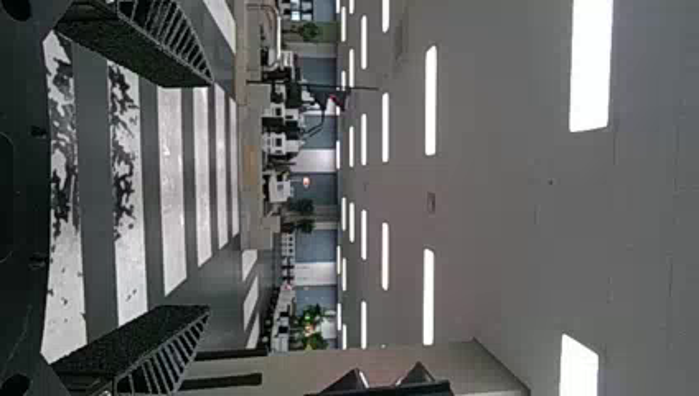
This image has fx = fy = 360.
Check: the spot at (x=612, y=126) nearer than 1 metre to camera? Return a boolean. False
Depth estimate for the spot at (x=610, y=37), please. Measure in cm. Around 177.9 centimetres
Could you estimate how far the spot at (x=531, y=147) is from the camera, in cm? Around 241.8 centimetres
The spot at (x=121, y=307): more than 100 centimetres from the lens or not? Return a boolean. True
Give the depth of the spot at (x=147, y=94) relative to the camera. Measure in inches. Around 107.4 inches
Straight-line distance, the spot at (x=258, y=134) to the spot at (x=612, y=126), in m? Around 6.621 metres
